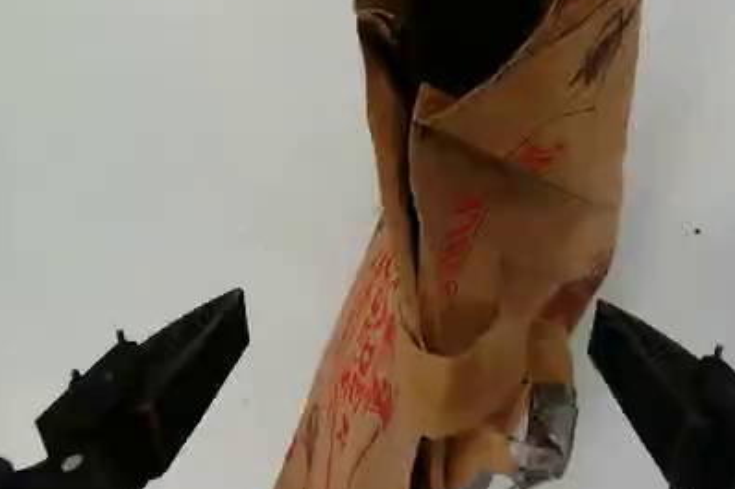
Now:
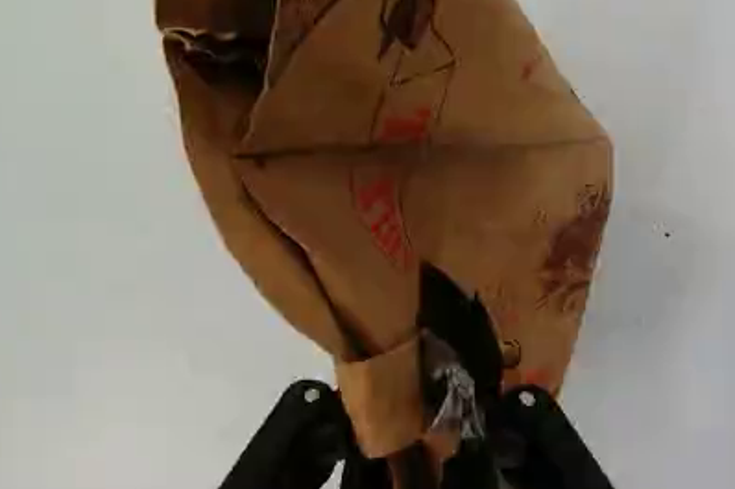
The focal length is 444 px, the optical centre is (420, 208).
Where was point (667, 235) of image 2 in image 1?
[697, 231]
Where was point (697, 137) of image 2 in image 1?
[732, 108]
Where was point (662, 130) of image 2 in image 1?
[687, 99]
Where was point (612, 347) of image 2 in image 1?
hidden
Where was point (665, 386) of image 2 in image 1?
hidden
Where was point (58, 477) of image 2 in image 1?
out of view
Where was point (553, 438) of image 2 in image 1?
on the gripper
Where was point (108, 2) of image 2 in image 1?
out of view
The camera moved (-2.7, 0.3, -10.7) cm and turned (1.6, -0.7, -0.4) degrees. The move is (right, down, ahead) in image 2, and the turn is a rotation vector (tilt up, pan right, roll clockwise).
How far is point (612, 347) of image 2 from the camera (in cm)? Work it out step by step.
Match in image 1: hidden, so can't triangulate
Depth: about 53.2 cm
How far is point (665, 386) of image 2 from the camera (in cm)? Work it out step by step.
Match in image 1: hidden, so can't triangulate
Depth: about 51.4 cm
